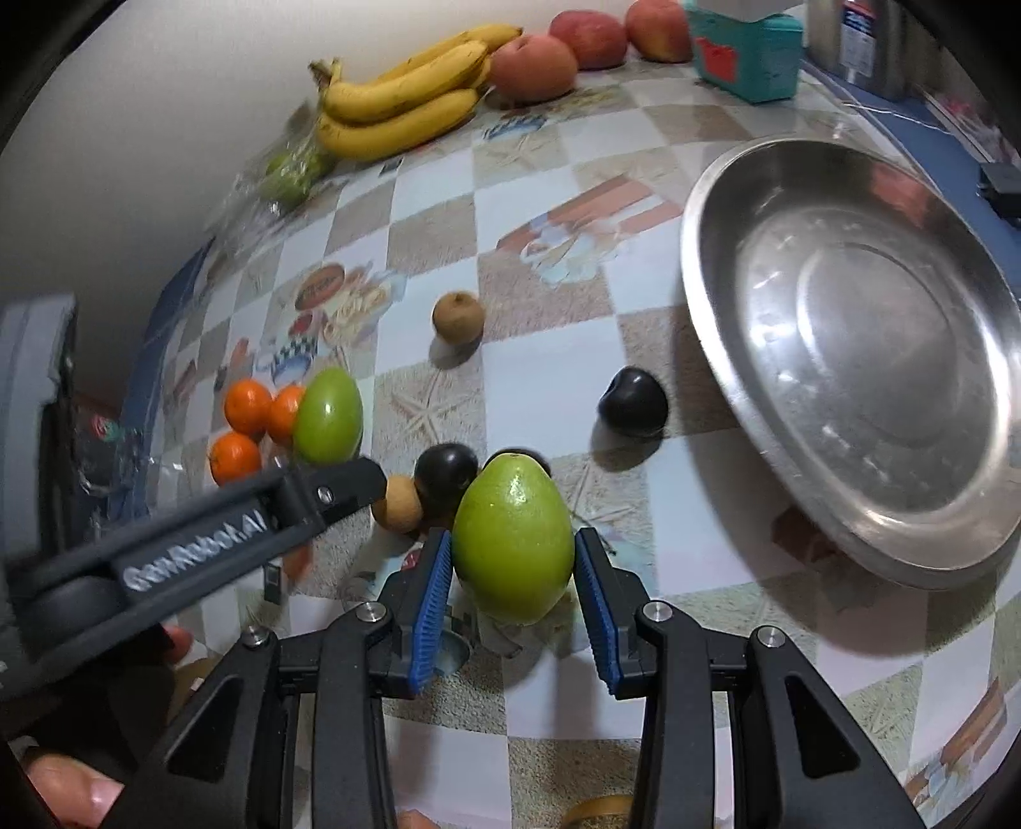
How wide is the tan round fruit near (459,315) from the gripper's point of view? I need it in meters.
About 0.024 meters across.

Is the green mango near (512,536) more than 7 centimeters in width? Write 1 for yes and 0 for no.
0

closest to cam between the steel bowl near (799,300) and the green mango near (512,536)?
That's the green mango.

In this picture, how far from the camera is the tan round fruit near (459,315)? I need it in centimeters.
About 17.1 centimeters from the camera.

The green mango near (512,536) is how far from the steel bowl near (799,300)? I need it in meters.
Somewhere around 0.166 meters.

